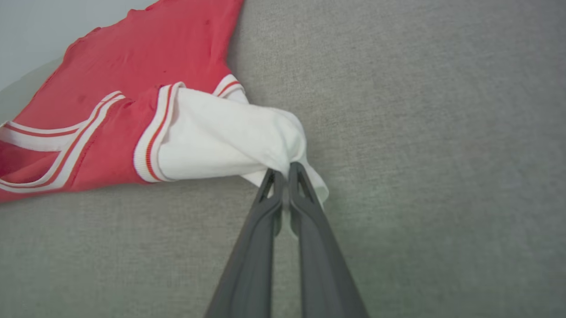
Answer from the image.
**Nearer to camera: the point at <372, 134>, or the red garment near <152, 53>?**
The point at <372, 134>

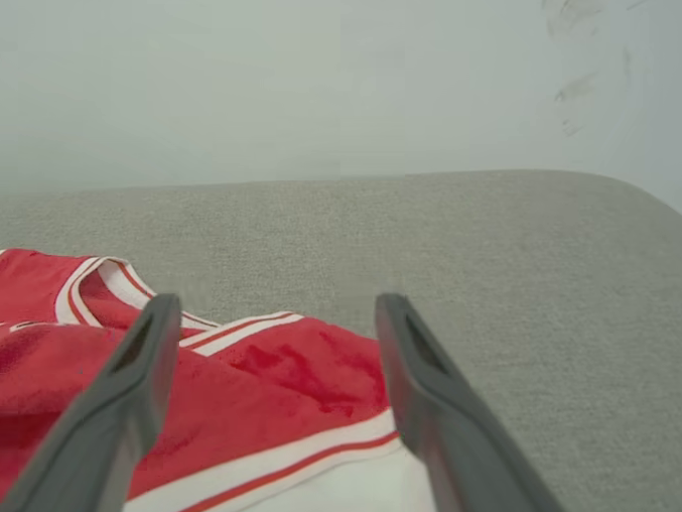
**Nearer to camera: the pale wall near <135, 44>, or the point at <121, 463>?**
The point at <121, 463>

